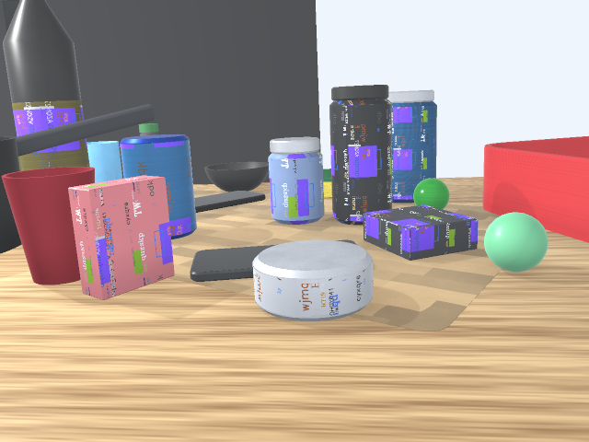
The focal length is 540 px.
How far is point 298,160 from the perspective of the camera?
0.61 meters

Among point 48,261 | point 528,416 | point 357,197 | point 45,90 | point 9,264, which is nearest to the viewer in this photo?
point 528,416

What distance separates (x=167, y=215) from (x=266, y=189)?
456mm

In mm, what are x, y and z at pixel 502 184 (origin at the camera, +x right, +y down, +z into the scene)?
(239, -42, 620)

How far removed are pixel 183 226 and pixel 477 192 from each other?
0.43m

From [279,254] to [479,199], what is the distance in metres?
0.44

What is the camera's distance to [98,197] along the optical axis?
1.308 feet

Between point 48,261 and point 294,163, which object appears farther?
point 294,163

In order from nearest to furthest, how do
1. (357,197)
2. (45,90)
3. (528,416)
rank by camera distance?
(528,416), (357,197), (45,90)

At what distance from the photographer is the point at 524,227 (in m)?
0.41

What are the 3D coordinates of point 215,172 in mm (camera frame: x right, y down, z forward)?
(-124, -76, 855)

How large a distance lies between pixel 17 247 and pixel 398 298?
0.43 m

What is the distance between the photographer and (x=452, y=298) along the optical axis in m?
0.38

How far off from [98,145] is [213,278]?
0.55 meters

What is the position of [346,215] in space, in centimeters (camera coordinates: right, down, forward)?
(5.9, -0.6, 61.3)

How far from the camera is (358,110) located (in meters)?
0.58

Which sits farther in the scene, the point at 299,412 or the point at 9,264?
the point at 9,264

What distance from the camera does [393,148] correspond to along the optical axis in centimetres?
71.2

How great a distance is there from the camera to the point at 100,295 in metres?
0.41

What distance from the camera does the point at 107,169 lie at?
907 mm

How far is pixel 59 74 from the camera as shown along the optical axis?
28.02 inches

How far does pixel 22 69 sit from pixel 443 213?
0.56m
